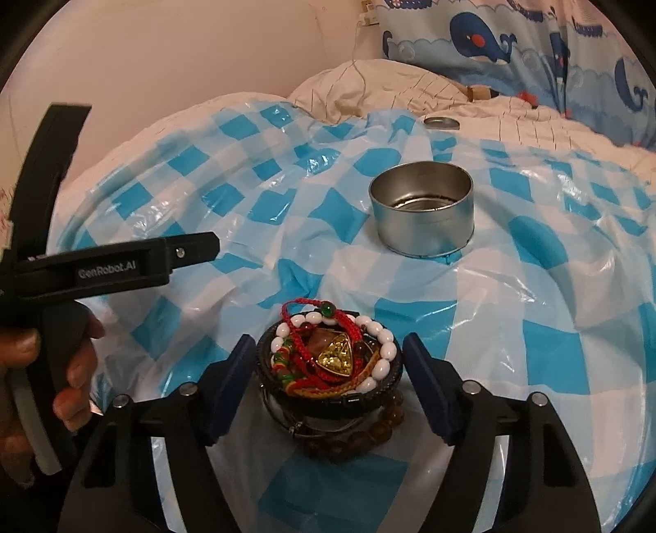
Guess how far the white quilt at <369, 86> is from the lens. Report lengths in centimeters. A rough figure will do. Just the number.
67
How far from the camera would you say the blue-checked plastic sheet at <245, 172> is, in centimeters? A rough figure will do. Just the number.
38
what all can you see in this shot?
A pile of bracelets, an open metal tin, a blue and white checked plastic sheet, cream bedding, a whale-print fabric, a hand and black gripper parts.
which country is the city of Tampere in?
Tampere is in Finland.
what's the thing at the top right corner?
It's a light-blue fabric printed with whales and waves.
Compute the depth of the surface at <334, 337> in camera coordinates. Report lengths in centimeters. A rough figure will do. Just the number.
13
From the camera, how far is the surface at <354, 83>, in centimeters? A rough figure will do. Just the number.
65
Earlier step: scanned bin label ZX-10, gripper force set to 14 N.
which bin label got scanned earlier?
ZX-10
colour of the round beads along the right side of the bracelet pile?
white
